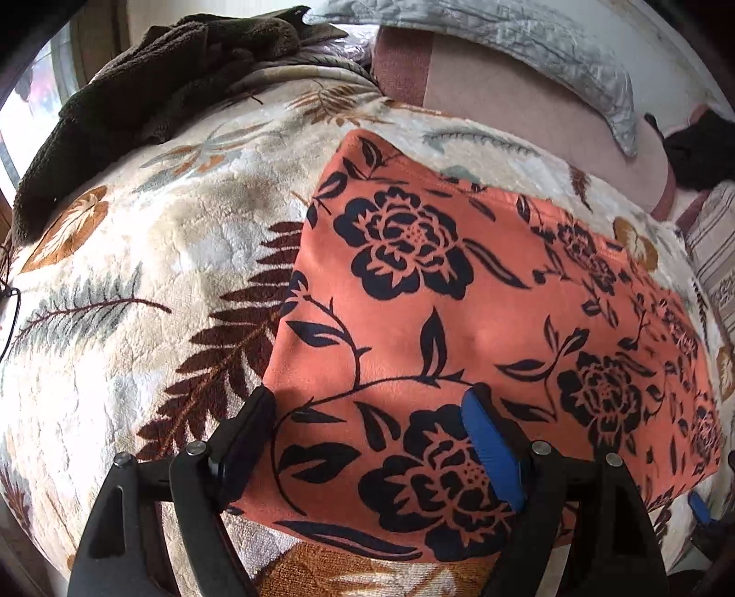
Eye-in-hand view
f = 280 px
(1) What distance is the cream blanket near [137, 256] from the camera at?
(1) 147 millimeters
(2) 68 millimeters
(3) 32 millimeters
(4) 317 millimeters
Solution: (1) 147 millimeters
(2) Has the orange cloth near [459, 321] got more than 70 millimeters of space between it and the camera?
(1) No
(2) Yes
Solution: (2) Yes
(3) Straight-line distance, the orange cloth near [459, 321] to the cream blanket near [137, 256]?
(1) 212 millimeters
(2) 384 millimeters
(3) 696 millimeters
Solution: (1) 212 millimeters
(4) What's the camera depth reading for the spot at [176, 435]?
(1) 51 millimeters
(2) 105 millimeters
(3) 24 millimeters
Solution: (2) 105 millimeters
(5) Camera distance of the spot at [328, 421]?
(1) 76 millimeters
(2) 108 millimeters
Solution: (2) 108 millimeters
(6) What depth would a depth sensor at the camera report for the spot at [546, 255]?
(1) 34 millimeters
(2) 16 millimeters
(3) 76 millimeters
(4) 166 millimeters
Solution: (4) 166 millimeters
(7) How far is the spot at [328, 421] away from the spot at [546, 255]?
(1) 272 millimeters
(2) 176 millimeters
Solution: (2) 176 millimeters
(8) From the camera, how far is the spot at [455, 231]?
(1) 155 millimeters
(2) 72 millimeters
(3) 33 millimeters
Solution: (1) 155 millimeters
